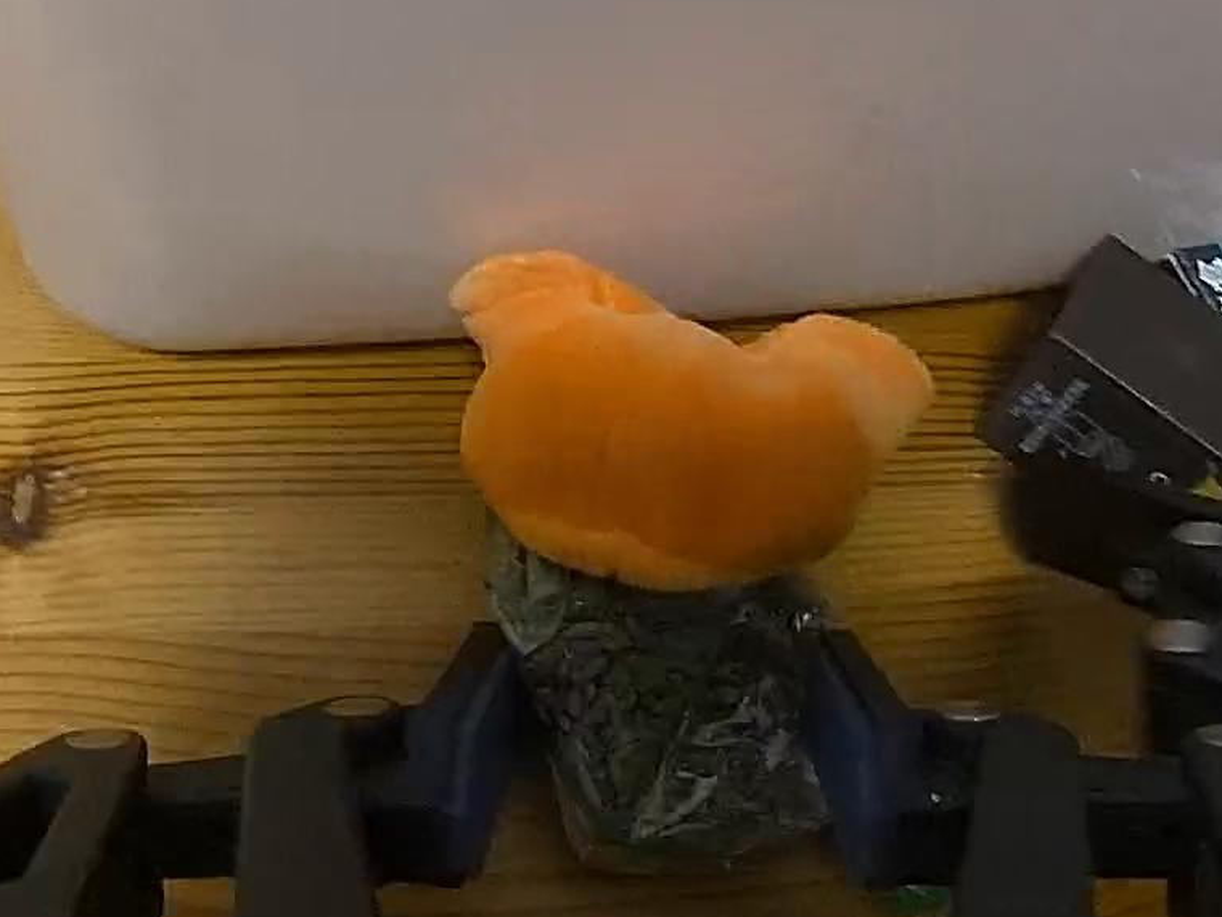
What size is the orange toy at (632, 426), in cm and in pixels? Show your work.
Real size ≈ 4.8 cm
Edges: (475, 390), (870, 481)
Size in pixels = √((870 − 475)² + (481 − 390)²) = 405 px
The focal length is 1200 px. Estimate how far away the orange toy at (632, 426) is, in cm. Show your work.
Distance = focal length × real size ÷ size in pixels = 1200 × 4.8 ÷ 405 = 14.2 cm
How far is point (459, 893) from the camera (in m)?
0.152
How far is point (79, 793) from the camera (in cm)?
8.2
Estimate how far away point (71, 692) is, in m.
0.154
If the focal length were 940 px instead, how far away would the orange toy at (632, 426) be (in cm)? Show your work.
Distance = focal length × real size ÷ size in pixels = 940 × 4.8 ÷ 405 = 11.1 cm
